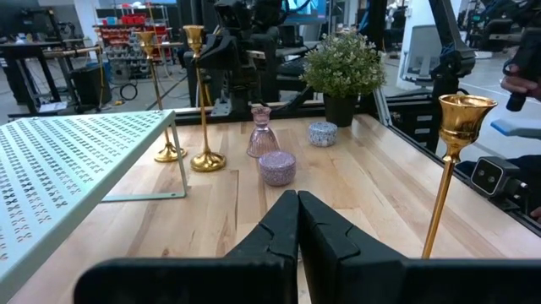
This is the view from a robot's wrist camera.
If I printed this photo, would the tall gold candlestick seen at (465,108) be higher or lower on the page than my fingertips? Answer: higher
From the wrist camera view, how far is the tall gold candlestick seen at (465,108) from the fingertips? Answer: 0.12 meters
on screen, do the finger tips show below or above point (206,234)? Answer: above
